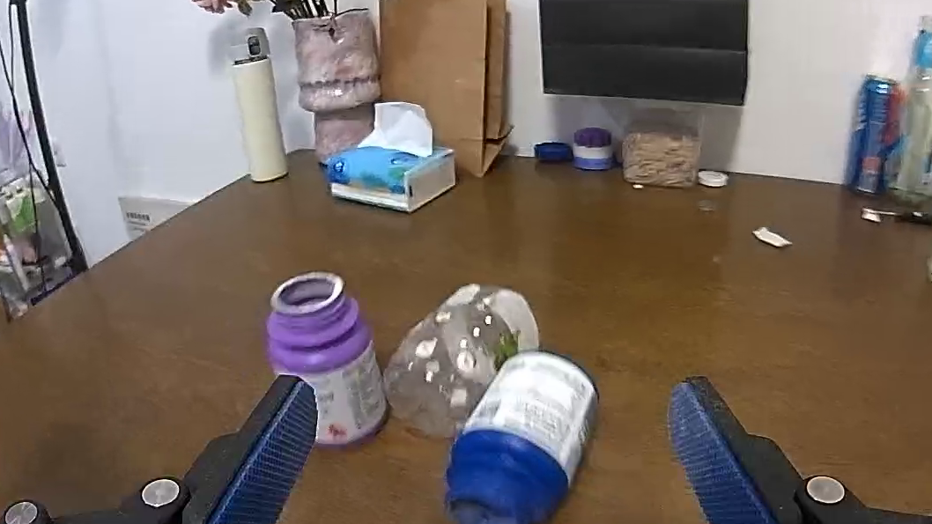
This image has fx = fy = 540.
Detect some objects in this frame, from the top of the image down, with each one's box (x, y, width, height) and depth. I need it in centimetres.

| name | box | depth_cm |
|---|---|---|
| pink marble vase | [292, 9, 89, 153] | 75.9 |
| white tumbler bottle | [232, 28, 55, 154] | 72.5 |
| blue drink can | [845, 75, 54, 120] | 58.7 |
| blue tissue pack | [324, 146, 131, 65] | 63.1 |
| purple plastic jar | [266, 272, 121, 174] | 28.5 |

